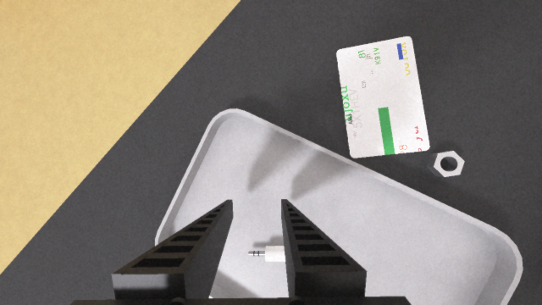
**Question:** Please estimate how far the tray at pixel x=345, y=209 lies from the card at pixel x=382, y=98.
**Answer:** The distance is about 0.087 m.

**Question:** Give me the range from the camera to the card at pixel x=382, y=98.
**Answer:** It's about 0.145 m away.

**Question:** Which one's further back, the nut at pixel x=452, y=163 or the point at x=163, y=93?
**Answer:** the point at x=163, y=93

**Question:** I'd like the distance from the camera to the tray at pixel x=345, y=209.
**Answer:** Depth: 0.143 m.

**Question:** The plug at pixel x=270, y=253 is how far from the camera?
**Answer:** Estimated at 0.141 m.

